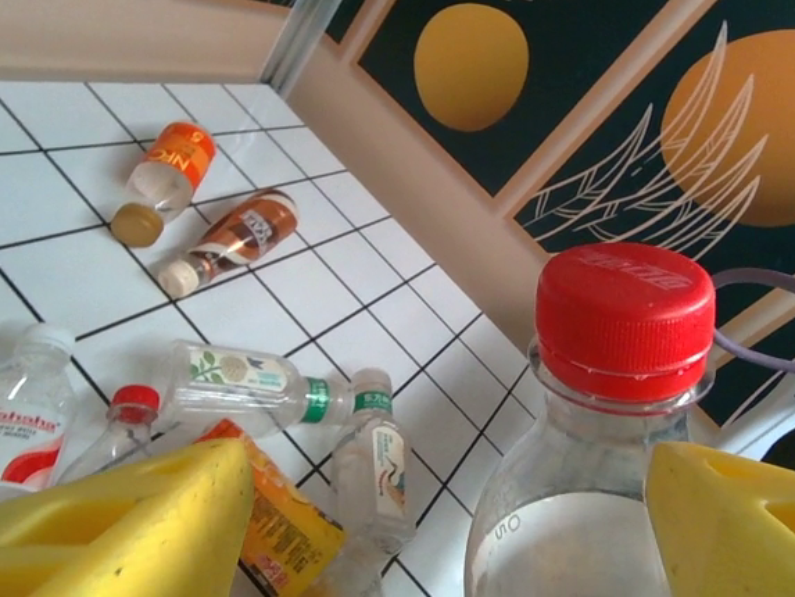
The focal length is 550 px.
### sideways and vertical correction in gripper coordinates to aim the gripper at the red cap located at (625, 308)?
2.7 cm to the right, 2.8 cm up.

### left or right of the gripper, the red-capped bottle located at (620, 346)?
right

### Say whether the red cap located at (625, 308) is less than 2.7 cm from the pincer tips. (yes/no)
No.

